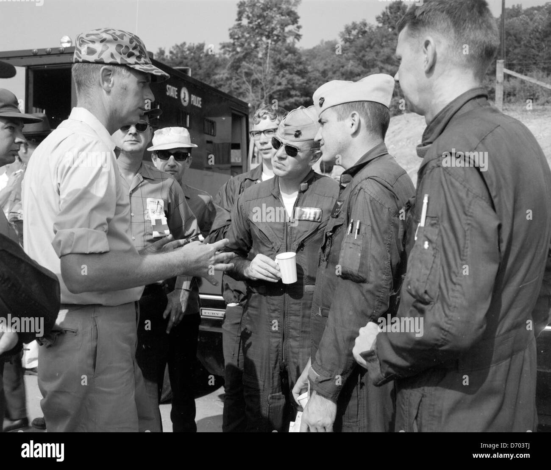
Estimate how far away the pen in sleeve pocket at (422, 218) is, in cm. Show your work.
Endpoints: (427, 194), (416, 240)
Physical span ≈ 14.8 cm
Apparent span = √((427 − 416)² + (240 − 194)²) = 47 px
Focal length ≈ 520 px
Distance = focal length × physical span / apparent span = 520 × 14.8 / 47 = 163.7 cm
